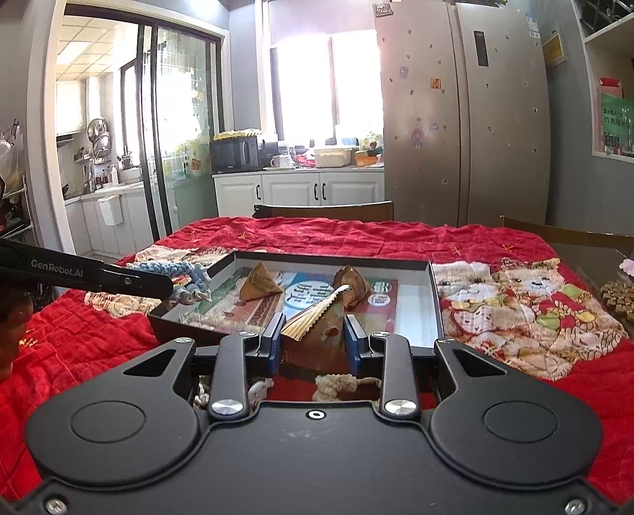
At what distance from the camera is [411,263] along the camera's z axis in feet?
1.352

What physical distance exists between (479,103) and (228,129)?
2.052m

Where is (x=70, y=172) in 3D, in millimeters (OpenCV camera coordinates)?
(-3275, -1022, 2831)

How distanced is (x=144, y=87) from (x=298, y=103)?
128.3 cm

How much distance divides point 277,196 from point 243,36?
1569mm

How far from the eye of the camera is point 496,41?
0.987 metres

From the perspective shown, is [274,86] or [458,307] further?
[274,86]

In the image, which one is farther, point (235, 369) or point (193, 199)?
point (193, 199)

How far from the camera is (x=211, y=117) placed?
7.513 ft

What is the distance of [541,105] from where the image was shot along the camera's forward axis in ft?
3.356

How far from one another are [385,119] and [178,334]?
1384mm

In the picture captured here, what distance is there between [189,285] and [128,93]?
4.003 metres

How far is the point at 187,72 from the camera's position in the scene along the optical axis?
1.951 m

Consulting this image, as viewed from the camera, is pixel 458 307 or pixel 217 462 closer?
pixel 217 462

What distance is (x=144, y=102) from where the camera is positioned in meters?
1.569

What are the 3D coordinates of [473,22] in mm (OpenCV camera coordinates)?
(795, -1142, 990)

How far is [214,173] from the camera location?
2261 millimetres

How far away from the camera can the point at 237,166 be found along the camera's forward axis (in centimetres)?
216.3

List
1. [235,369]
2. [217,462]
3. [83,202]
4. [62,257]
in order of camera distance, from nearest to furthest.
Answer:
[217,462] < [235,369] < [62,257] < [83,202]

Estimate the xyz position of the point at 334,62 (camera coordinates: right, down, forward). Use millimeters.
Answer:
(156, -1514, 2053)

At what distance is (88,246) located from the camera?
9.564ft

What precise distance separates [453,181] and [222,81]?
82.67 inches

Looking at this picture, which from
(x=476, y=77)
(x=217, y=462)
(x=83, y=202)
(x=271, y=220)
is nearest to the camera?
(x=217, y=462)
